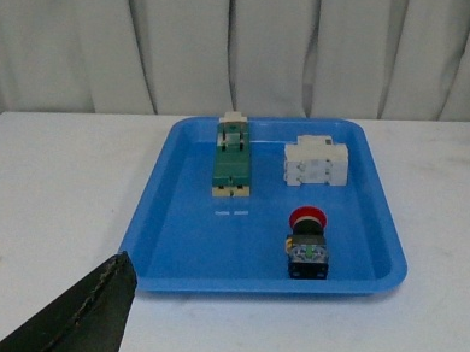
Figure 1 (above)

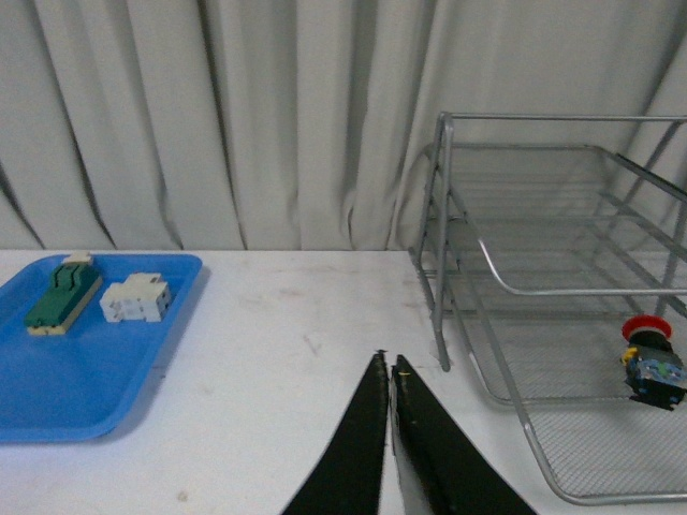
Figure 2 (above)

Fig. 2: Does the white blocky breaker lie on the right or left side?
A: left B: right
A
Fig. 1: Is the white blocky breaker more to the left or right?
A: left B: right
B
